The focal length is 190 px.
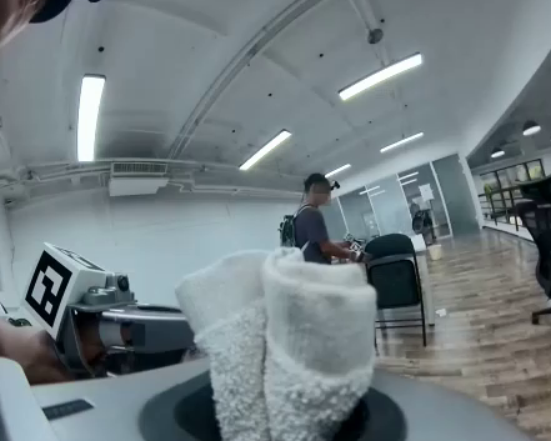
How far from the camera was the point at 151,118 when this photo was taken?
2433mm

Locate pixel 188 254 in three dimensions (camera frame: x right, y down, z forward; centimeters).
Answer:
(-181.7, 64.9, 364.3)

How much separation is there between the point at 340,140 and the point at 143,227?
5550 millimetres

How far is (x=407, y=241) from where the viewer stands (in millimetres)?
1335

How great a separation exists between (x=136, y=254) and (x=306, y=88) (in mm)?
4277

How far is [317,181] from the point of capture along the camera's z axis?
1540 millimetres

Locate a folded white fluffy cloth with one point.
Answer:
[294,340]

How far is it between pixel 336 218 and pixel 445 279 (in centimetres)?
377.0

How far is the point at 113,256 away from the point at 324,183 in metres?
3.515

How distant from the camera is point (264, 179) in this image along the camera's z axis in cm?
539.2

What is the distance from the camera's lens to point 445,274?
2229 mm

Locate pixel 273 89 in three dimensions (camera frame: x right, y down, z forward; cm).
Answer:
(-4.6, -226.4, 303.7)

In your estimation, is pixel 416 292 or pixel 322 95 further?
pixel 322 95

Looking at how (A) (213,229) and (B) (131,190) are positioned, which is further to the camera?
(A) (213,229)

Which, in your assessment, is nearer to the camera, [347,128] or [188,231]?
[188,231]

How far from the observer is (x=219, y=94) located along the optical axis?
2500mm

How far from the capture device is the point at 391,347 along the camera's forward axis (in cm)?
121.5

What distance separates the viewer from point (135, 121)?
2344 millimetres
